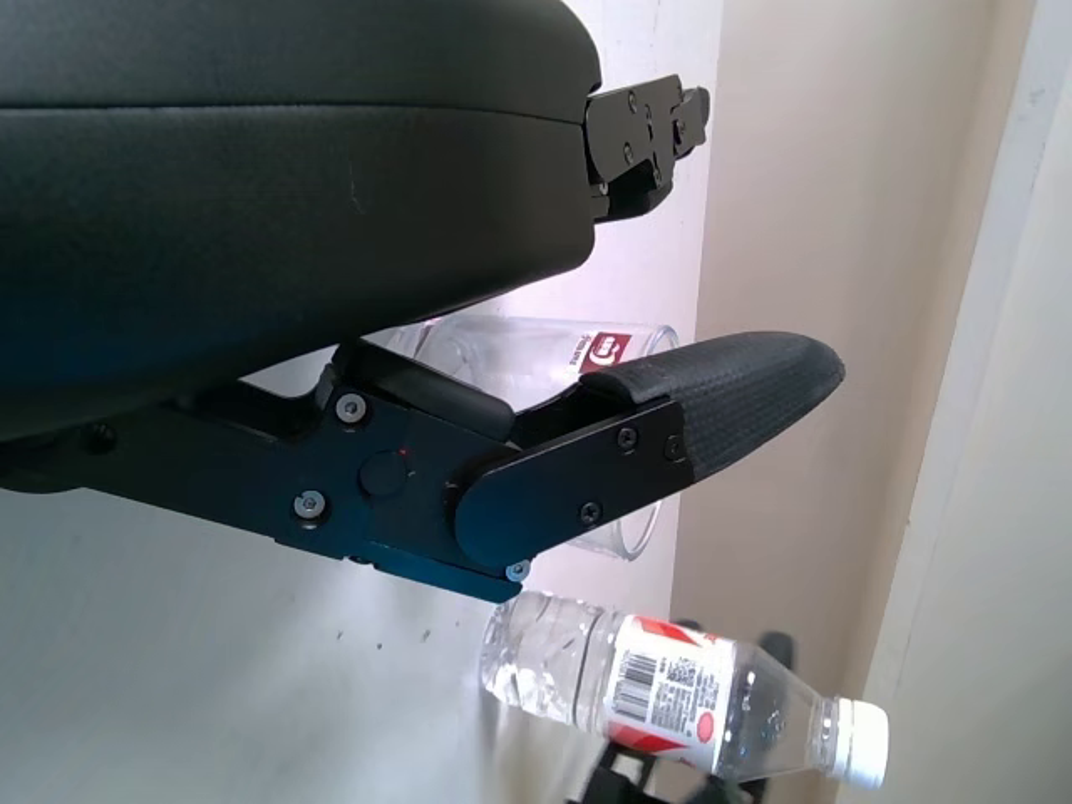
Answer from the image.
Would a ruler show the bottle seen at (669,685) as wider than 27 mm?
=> yes
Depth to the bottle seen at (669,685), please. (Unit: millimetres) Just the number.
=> 289
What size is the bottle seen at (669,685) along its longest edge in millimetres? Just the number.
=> 183
